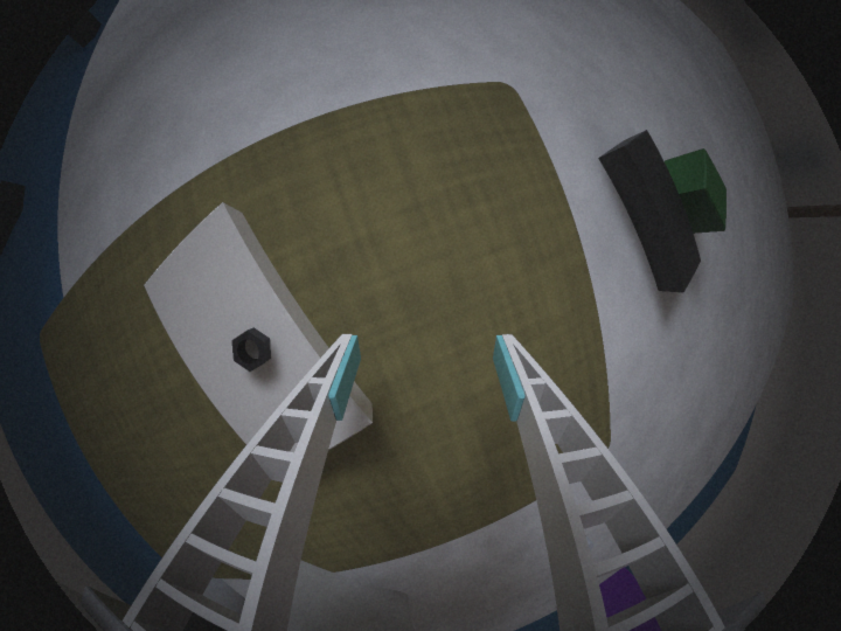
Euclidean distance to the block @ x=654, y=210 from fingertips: 6.0 in
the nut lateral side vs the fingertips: Left
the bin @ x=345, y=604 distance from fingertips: 7.2 in
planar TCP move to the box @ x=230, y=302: 2.8 in to the left; 0.7 in up
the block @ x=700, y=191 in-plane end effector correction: 7.0 in to the right; 3.0 in up
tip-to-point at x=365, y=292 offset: 1.0 in to the left; 0.3 in up; 1.1 in forward
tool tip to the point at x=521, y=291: 2.4 in
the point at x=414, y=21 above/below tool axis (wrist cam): 6.2 in up
